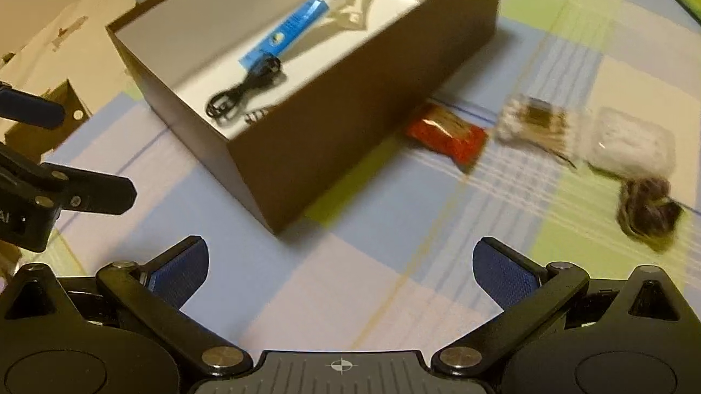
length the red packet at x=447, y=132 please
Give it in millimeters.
63 mm
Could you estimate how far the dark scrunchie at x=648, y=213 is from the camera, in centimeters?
24.0 cm
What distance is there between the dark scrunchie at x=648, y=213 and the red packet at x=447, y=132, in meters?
0.183 m
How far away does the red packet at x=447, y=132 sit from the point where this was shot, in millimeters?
324 mm
